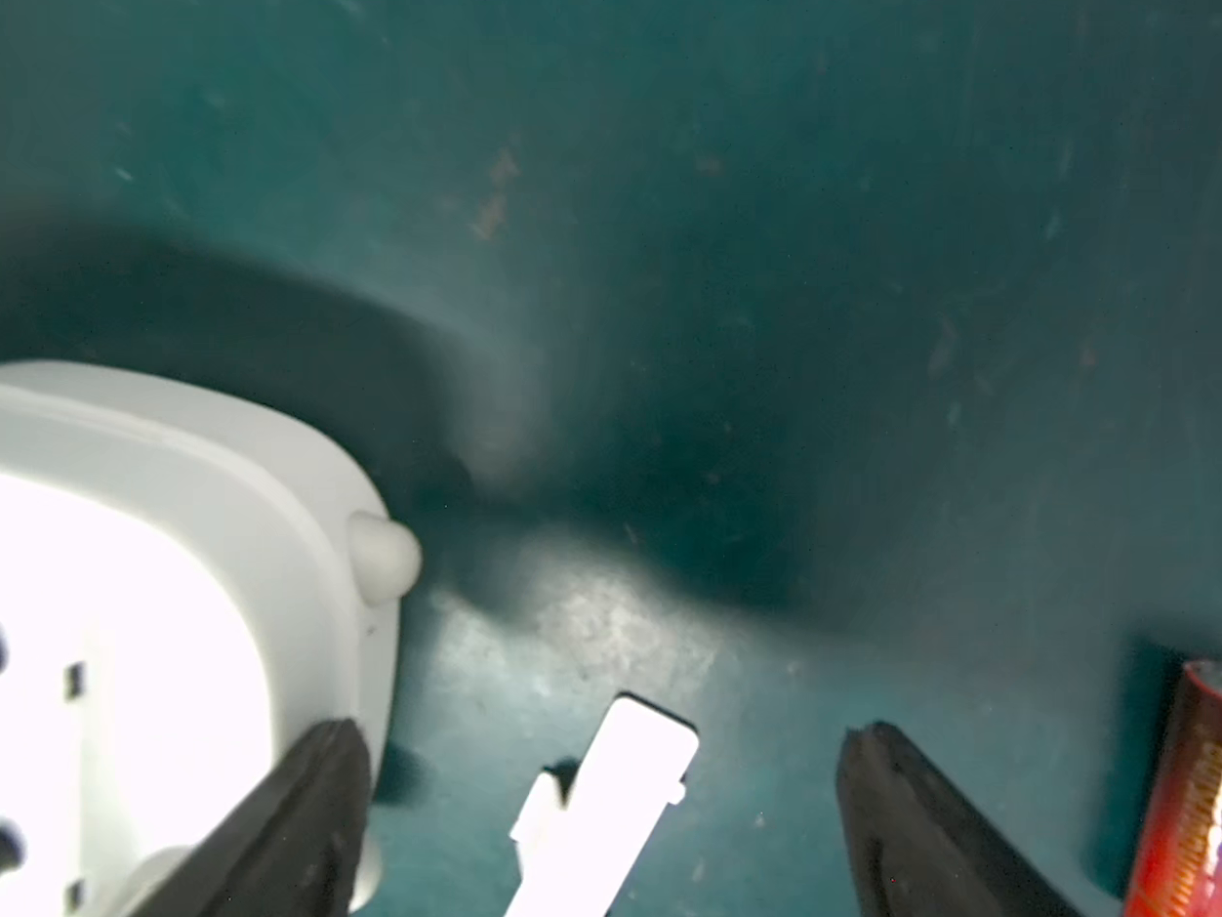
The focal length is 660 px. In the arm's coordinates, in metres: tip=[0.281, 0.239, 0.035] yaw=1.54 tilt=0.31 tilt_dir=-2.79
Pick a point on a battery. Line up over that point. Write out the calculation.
Battery: at (1207, 821)
Going straight down, the gripper lands at: (625, 648)
Gap right in the picture ≈ 0.096 m
Gap up in the picture ≈ -0.016 m
Picture right, in the arm's axes = (cos(yaw), sin(yaw)) = (cos(1.54), sin(1.54)) = (0.031, 1.000)
Picture up, in the arm's axes = (-sin(yaw), cos(yaw)) = (-1.000, 0.031)
Move = gap right * picture right + gap up * picture up = 0.096 * (0.031, 1.000) + (-0.016) * (-1.000, 0.031) = (0.019, 0.096) m
Target = tip + move = (0.281, 0.239) + (0.019, 0.096) = (0.300, 0.335) m
Distance to move = sqrt(0.019^2 + 0.096^2) = 0.098 m
Lined up to begin with (within 0.02 m)? 0.098 >= 0.02, so no
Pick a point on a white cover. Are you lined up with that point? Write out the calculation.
White cover: at (600, 831)
Going straight down, the gripper lands at: (625, 648)
Gap right in the picture ≈ -0.004 m
Gap up in the picture ≈ -0.037 m
Picture right, in the arm's axes = (cos(yaw), sin(yaw)) = (cos(1.54), sin(1.54)) = (0.031, 1.000)
Picture up, in the arm's axes = (-sin(yaw), cos(yaw)) = (-1.000, 0.031)
Move = gap right * picture right + gap up * picture up = -0.004 * (0.031, 1.000) + (-0.037) * (-1.000, 0.031) = (0.037, -0.005) m
Target = tip + move = (0.281, 0.239) + (0.037, -0.005) = (0.318, 0.234) m
Distance to move = sqrt(0.037^2 + (-0.005)^2) = 0.037 m
Lined up (within 0.02 m)? 0.037 >= 0.02, so no
